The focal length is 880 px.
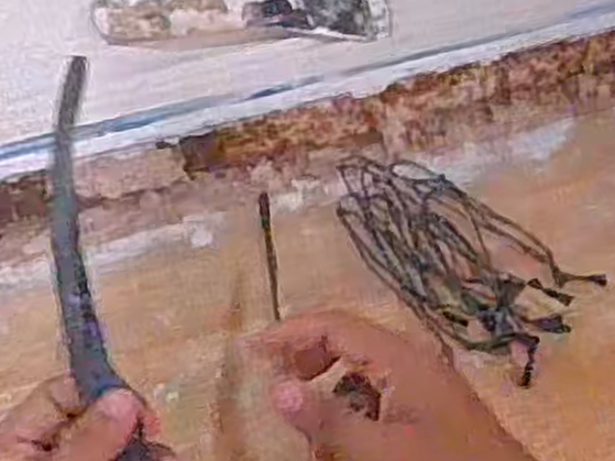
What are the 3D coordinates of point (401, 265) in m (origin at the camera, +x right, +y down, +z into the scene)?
(0.054, 0.020, 0.501)

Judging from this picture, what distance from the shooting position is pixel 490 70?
0.563m

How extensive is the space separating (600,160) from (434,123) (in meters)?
0.112

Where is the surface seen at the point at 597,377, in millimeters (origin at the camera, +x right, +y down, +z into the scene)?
(155, 79, 458)

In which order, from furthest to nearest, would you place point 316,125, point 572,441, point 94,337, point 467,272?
point 316,125
point 467,272
point 572,441
point 94,337

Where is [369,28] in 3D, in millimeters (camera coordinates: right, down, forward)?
(38, -125, 535)

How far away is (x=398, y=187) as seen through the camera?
53.2cm

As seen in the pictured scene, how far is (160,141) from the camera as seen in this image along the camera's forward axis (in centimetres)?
48.8

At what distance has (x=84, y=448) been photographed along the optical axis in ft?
1.066

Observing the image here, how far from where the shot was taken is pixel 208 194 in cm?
53.7

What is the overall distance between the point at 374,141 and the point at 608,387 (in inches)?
8.17

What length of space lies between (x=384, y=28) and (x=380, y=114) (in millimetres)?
54

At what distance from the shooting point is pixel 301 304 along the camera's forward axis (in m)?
0.492

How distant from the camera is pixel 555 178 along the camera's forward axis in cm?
55.3

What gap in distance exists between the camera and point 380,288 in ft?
1.617

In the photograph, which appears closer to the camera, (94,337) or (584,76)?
(94,337)

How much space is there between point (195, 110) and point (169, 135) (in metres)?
0.023

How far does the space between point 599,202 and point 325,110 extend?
18.3 cm

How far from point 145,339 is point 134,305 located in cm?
2.3

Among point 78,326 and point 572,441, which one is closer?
point 78,326

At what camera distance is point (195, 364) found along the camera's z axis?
47.0 cm

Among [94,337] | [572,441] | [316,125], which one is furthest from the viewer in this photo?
[316,125]
